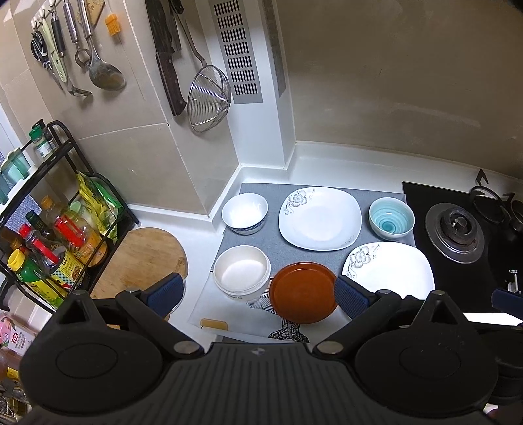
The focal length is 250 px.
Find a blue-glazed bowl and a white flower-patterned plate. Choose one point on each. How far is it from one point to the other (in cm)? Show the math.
Blue-glazed bowl: at (391, 217), depth: about 57.0 cm
White flower-patterned plate: at (318, 219), depth: about 60.6 cm
Gap across the image: about 19.1 cm
Depth gap = 60.6 - 57.0 = 3.6 cm
Total distance = sqrt(gap across the image^2 + depth gap^2) = sqrt(19.1^2 + 3.6^2) = 19.4 cm
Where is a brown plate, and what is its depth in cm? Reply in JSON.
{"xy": [302, 288], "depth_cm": 49.8}
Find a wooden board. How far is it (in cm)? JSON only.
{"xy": [147, 254], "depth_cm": 62.0}
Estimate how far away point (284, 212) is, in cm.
61.4
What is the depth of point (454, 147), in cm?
57.5
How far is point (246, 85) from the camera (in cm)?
53.5
